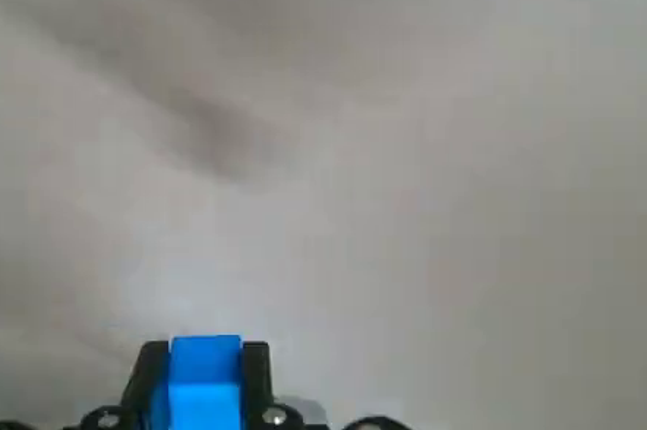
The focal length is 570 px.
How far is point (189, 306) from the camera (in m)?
0.248
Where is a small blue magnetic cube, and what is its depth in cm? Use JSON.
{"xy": [204, 388], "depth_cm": 12.7}
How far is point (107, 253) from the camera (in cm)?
24.2
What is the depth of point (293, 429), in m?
0.104
